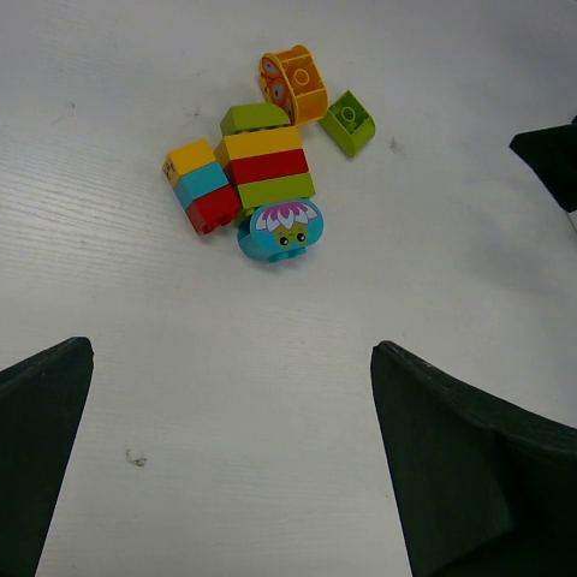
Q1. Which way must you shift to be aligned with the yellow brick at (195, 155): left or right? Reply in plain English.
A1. For alignment with the yellow brick at (195, 155), the direction of travel is left.

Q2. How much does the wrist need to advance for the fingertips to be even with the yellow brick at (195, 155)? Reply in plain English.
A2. Projected onto the approach axis, the distance from the fingertips to the yellow brick at (195, 155) comes to 21 cm.

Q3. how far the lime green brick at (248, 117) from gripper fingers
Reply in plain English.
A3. The separation between the fingertips and the lime green brick at (248, 117) measures 26 cm.

